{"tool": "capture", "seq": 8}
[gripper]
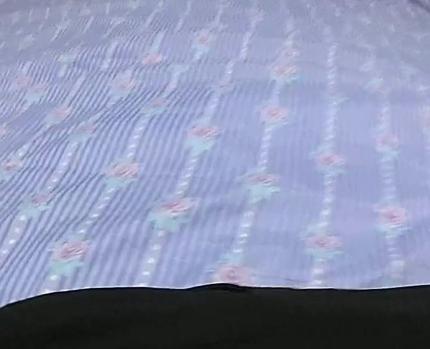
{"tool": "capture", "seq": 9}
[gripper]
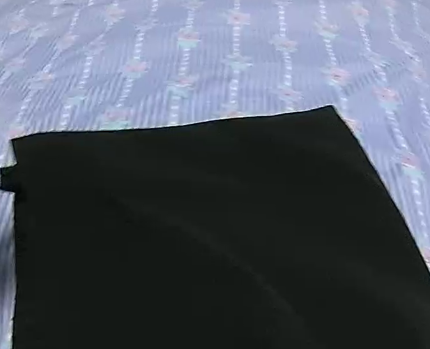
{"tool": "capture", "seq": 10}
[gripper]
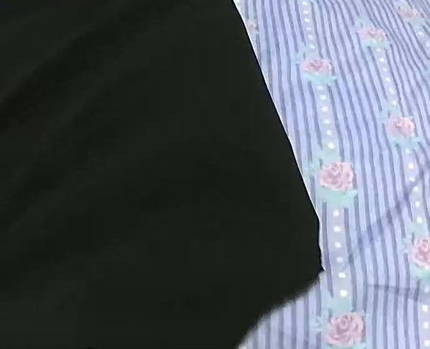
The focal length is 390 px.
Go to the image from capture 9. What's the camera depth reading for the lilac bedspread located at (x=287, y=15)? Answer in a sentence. The depth of the lilac bedspread located at (x=287, y=15) is 45.8 centimetres.
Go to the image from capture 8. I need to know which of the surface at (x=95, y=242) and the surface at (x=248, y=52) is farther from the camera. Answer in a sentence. When the surface at (x=95, y=242) and the surface at (x=248, y=52) are compared by camera distance, the farther is the surface at (x=248, y=52).
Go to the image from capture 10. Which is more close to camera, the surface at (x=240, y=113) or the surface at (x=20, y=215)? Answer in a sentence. Looking at the surface at (x=240, y=113) and the surface at (x=20, y=215), what sits nearer the lens is the surface at (x=20, y=215).
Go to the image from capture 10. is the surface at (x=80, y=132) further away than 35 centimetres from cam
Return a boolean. false
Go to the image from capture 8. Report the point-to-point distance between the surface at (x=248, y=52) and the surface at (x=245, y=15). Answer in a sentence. Going straight from the surface at (x=248, y=52) to the surface at (x=245, y=15) covers 16.9 centimetres.
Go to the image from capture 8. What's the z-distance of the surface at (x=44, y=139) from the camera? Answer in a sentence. The range from the camera to the surface at (x=44, y=139) is 33.9 centimetres.
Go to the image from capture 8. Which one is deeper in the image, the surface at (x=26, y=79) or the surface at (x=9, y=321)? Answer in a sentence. Of the surface at (x=9, y=321) and the surface at (x=26, y=79), the more distant from the viewpoint is the surface at (x=26, y=79).
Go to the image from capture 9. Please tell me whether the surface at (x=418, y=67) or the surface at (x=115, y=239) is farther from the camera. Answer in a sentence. Of the surface at (x=418, y=67) and the surface at (x=115, y=239), the camera is farther from the surface at (x=418, y=67).
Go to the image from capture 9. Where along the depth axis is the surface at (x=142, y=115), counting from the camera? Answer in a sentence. The surface at (x=142, y=115) is at a depth of 34.5 centimetres.
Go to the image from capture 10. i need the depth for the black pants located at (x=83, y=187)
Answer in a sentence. The camera sees the black pants located at (x=83, y=187) at a depth of 17.5 centimetres.
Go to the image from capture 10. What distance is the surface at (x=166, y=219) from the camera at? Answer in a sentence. The surface at (x=166, y=219) lies at roughly 16.9 centimetres from the camera.
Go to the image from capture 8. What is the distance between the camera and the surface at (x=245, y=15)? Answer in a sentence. The estimated depth of the surface at (x=245, y=15) from the camera is 59.0 centimetres.
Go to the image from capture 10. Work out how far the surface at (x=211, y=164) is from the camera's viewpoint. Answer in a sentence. In camera coordinates, the surface at (x=211, y=164) has a depth of 18.2 centimetres.
